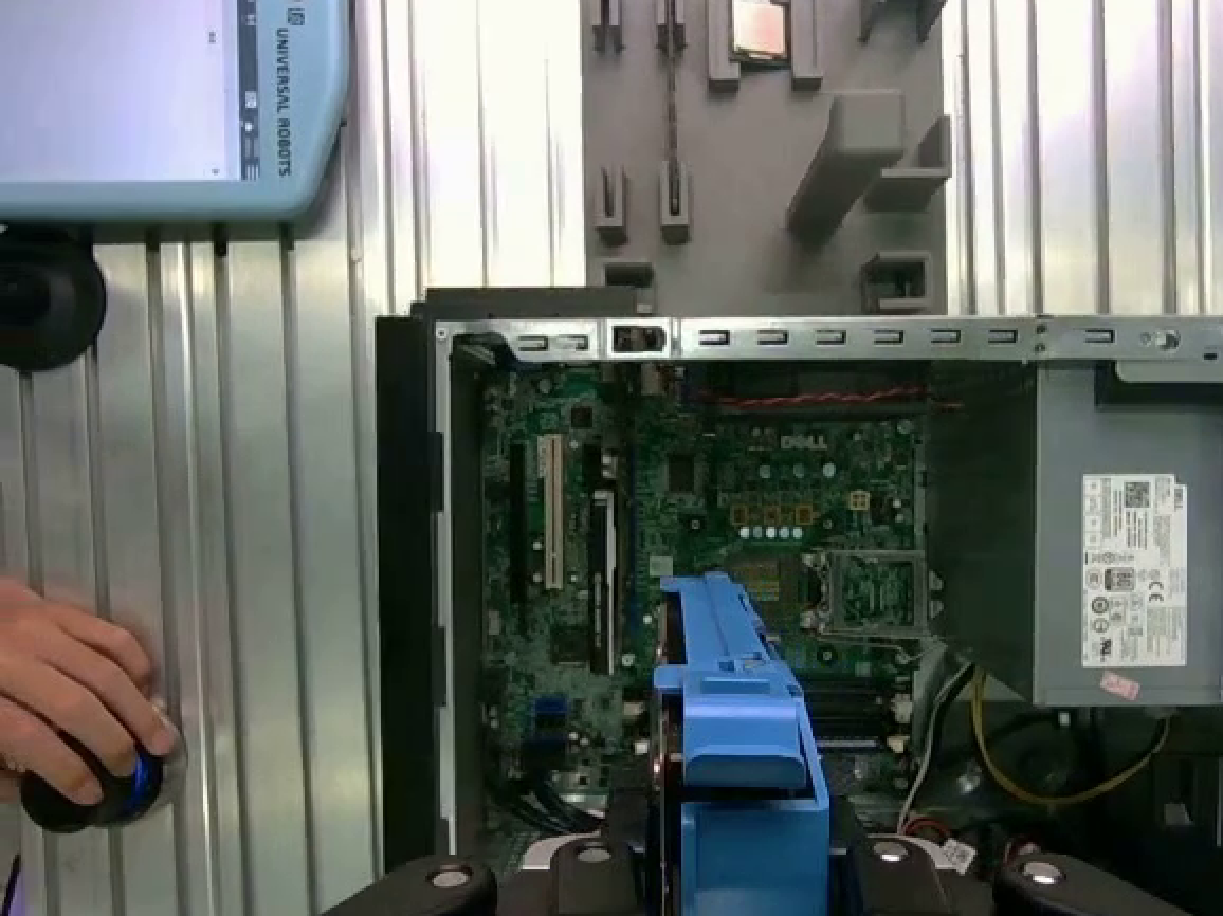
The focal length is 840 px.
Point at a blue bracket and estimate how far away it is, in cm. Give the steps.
Location: (754, 809)
Endpoints: (685, 781), (820, 767)
Apparent span = sqrt((820 - 685)**2 + (781 - 767)**2) = 136 px
True span ~ 2.1 cm
Depth = focal length * true span / apparent span = 840 * 2.1 / 136 = 13.0 cm
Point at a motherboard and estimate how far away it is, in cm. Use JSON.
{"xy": [680, 508], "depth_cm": 47.4}
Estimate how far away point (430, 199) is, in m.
0.491
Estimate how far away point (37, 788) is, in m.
0.441
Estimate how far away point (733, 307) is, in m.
0.483
